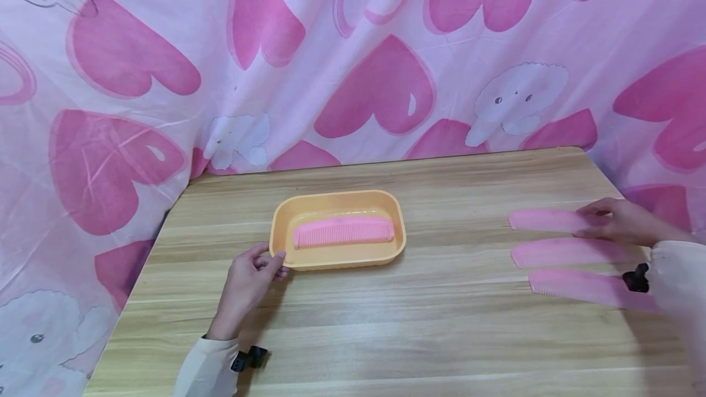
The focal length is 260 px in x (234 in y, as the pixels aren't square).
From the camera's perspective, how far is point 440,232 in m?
0.517

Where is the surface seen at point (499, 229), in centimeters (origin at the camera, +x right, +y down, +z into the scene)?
(29.5, 7.1, 51.1)

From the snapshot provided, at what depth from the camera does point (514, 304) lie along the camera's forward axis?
0.430 meters

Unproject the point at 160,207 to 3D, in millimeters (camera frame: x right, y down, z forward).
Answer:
(-425, 23, 569)

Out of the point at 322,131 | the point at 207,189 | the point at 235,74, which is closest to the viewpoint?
the point at 235,74

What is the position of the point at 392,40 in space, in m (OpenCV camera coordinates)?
(0.067, -0.290, 0.428)

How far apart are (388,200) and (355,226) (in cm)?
8.6

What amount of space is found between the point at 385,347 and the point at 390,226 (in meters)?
0.222

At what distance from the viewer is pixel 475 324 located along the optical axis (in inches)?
16.23

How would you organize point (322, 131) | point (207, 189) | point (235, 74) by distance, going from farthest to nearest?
point (207, 189)
point (322, 131)
point (235, 74)

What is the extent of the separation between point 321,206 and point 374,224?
4.59 inches

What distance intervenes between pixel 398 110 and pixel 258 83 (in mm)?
275

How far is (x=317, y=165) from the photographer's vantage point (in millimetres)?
638

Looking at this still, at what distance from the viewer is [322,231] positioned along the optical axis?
20.07 inches

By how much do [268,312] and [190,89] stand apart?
0.448 metres

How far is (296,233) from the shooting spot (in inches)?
20.35

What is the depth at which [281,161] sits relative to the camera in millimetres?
612

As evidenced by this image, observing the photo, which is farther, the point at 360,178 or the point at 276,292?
the point at 360,178

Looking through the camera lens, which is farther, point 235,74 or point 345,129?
point 345,129

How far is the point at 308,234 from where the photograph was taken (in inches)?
20.15

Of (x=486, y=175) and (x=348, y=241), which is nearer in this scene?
(x=348, y=241)

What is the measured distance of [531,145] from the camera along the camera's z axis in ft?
2.074

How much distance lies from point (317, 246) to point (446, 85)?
0.426 m
